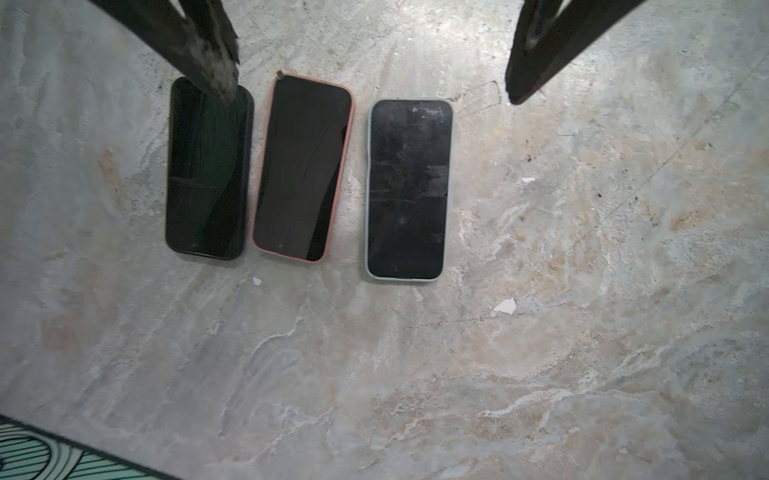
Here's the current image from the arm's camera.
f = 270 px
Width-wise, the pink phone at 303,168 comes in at 7.0 centimetres.
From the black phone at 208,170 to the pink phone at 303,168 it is 8.7 centimetres.
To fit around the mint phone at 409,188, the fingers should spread 7.2 centimetres.
